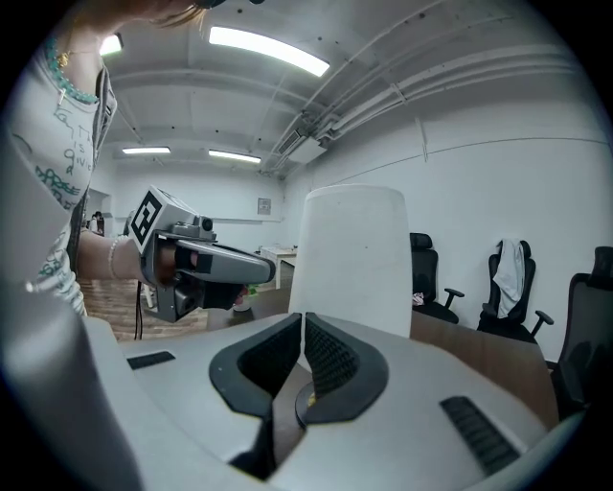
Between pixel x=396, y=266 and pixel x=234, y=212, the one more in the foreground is pixel x=396, y=266.
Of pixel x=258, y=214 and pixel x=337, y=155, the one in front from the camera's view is pixel x=337, y=155.
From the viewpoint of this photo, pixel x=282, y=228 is 5.36 m away.
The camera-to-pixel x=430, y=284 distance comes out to 1.27 m.
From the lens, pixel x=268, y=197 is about 4.96 m away.
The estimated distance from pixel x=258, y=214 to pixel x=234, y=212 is 0.82 m.
